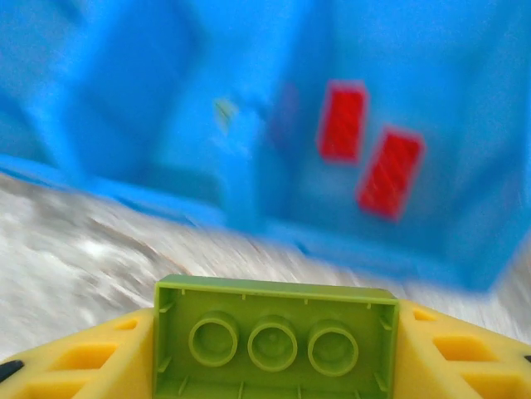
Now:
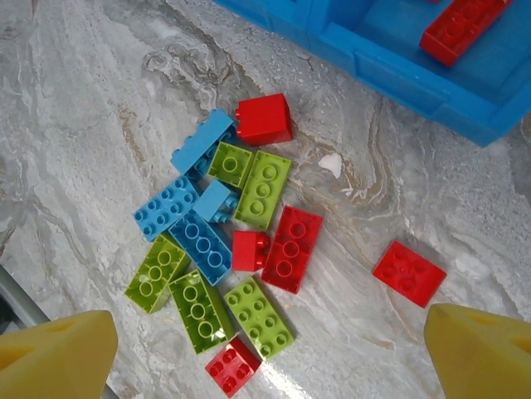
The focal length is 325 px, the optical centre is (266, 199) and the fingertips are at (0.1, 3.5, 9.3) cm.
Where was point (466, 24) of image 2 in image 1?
[396, 182]
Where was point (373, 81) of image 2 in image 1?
[327, 257]
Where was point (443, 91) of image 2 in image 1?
[405, 260]
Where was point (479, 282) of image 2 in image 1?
out of view
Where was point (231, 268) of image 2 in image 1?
out of view
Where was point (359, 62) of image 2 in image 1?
[306, 249]
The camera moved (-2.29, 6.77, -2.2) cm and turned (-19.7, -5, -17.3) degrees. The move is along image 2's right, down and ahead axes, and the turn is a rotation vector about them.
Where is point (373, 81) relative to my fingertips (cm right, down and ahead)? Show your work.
Match in image 1: (327, 257)
Lens distortion: small
Without the rotation = (327, 257) rotated by (19.7, 5, 17.3) degrees = (352, 166)
Disparity in y = 166 - 81 = 85 px
Pixels from centre = 166 - 199 = -33 px
Depth = (focal length * move down - pixels from centre * move ahead) / disparity = (325 * 6.77 - (-33) * (-2.2)) / 85 = (2200.25 - 72.6) / 85 = 2127.65 / 85 = 25.0 cm
Right of the camera = (x - centre x) * depth / focal length = (373 - 266) * 25.0 / 325 = 8.2 cm
Down from the camera = (y - centre y) * depth / focal length = (81 - 199) * 25.0 / 325 = -9.1 cm
Offset = (right, down, depth) - fingertips = (8.2, -9.1, 25.0) - (0.1, 3.5, 9.3) = (8.1, -12.6, 15.7) cm
Between the fingers? no
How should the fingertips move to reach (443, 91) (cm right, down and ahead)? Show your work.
Match in image 1: (405, 260)
Lens distortion: small
Without the rotation = (405, 260) rotated by (19.7, 5, 17.3) degrees = (427, 193)
Disparity in y = 193 - 91 = 102 px
Pixels from centre = 193 - 199 = -6 px
Depth = (focal length * move down - pixels from centre * move ahead) / disparity = (325 * 6.77 - (-6) * (-2.2)) / 102 = (2200.25 - 13.2) / 102 = 2187.05 / 102 = 21.4 cm
Right of the camera ≈ 11.7 cm
Down from the camera ≈ -7.3 cm
Offset = (right, down, depth) - fingertips = (11.7, -7.3, 21.4) - (0.1, 3.5, 9.3) = (11.6, -10.8, 12.1) cm
Between the fingers? no
